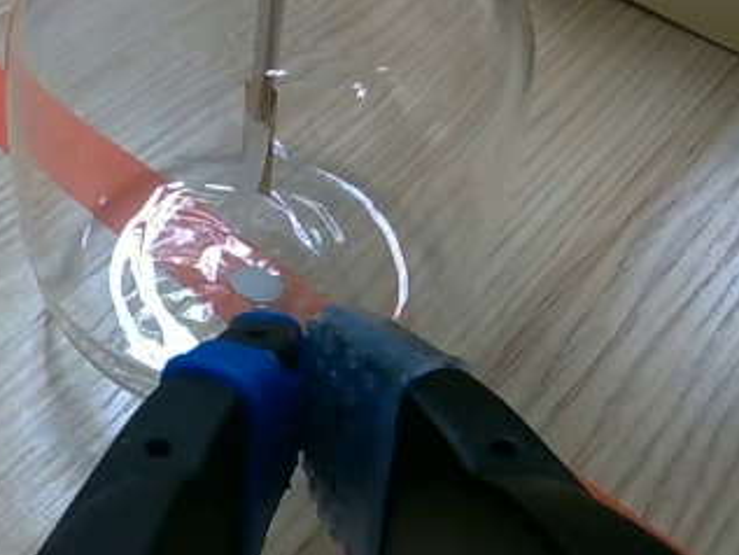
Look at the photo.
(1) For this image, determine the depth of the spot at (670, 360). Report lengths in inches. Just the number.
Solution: 8.3
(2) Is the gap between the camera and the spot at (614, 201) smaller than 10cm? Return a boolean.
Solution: false
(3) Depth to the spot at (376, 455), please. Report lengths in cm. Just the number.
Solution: 10.5
